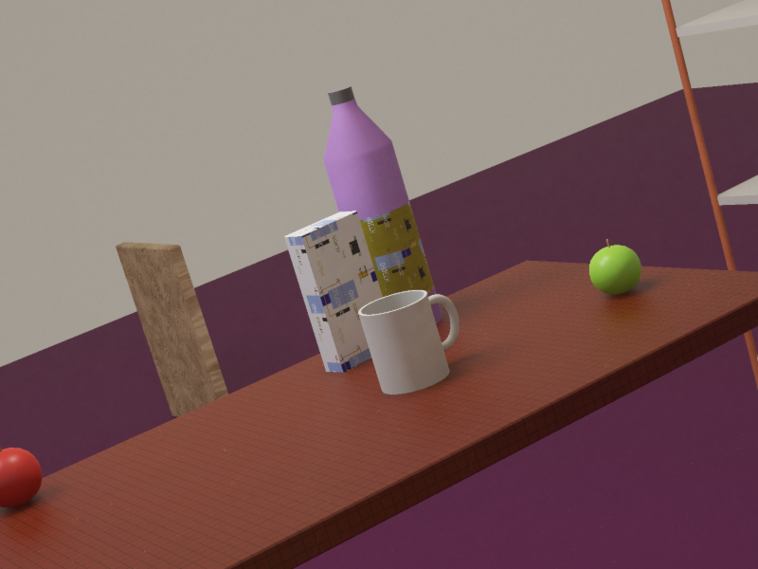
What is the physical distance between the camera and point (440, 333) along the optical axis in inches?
75.69

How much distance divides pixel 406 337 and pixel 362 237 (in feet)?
0.735

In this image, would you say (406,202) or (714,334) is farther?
(406,202)

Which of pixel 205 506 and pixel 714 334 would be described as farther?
pixel 714 334

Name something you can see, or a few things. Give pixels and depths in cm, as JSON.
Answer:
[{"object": "mug", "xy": [407, 339], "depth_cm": 170.9}]

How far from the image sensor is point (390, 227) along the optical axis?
76.00 inches

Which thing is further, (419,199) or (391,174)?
(419,199)

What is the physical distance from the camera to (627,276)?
6.008 feet

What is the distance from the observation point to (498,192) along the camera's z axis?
6657 mm

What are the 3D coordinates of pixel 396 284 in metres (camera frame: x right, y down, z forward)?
(0.022, -0.001, 1.944)

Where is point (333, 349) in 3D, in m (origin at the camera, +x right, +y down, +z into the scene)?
(-0.055, 0.077, 1.874)

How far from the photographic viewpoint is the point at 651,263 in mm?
4839

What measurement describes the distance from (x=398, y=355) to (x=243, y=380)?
321.8 centimetres

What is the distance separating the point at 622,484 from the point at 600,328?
60.65 inches

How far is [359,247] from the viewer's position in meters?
1.892

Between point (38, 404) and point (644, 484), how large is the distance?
2766 mm

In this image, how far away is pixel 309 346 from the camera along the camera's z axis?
506.6cm

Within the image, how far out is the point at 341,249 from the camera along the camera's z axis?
187.5cm
